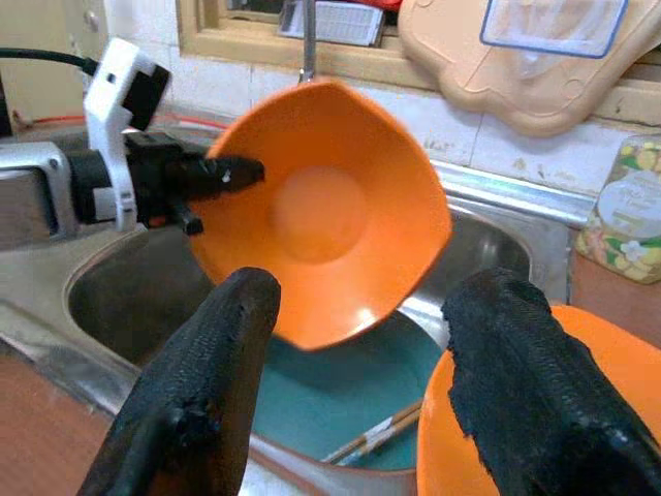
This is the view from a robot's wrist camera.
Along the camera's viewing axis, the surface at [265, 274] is 10.1 centimetres out.
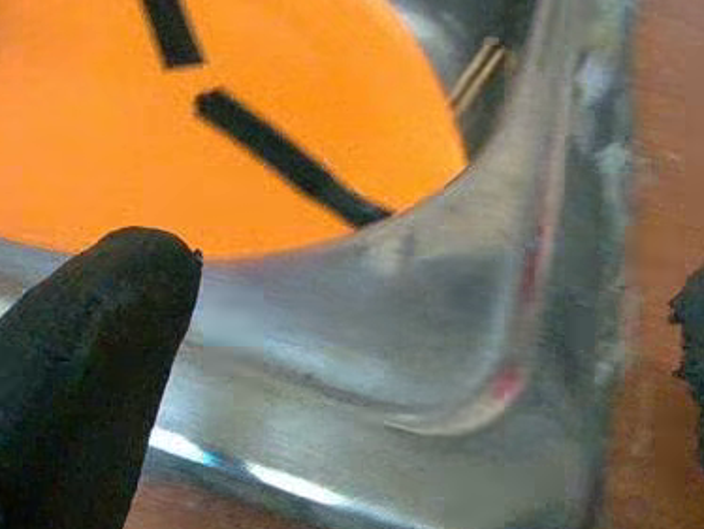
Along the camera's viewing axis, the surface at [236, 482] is 13.0 centimetres out.
